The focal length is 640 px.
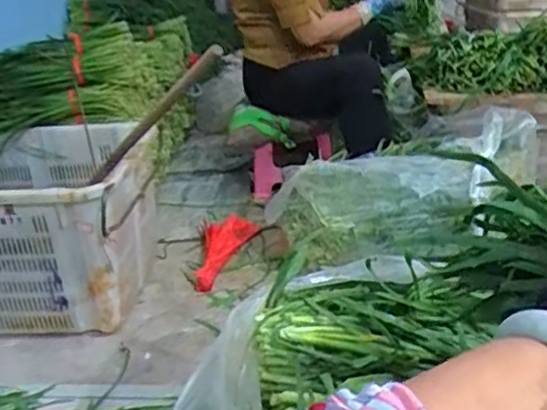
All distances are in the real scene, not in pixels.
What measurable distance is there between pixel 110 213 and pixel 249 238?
1.733ft

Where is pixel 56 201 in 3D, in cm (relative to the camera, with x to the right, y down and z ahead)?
(-42.6, -0.7, 126.7)

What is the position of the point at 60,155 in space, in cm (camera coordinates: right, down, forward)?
(-62.1, -14.4, 188.2)

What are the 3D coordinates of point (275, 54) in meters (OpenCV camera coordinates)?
(0.007, -0.404, 1.719)

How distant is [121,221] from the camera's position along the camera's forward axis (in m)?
1.277

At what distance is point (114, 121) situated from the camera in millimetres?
1784

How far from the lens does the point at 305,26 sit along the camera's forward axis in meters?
1.707

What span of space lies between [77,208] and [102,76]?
1.710 feet

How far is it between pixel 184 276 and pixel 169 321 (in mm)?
141

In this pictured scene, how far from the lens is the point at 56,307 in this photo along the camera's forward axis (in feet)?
4.598

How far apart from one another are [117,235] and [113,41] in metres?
0.528

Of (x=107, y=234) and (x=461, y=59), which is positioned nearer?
(x=107, y=234)

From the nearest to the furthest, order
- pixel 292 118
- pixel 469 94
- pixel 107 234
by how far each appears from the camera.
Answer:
1. pixel 107 234
2. pixel 469 94
3. pixel 292 118

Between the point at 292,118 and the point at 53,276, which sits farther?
the point at 292,118

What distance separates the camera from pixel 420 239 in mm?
1336

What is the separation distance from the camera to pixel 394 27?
6.159 feet

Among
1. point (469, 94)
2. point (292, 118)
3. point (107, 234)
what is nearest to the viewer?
point (107, 234)

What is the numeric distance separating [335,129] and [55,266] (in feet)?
2.758

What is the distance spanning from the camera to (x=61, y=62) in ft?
5.459

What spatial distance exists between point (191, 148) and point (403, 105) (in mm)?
1083

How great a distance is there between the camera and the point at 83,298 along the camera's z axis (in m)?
1.370

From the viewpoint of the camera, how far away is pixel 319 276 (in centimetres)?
74.5

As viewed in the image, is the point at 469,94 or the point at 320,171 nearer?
the point at 320,171
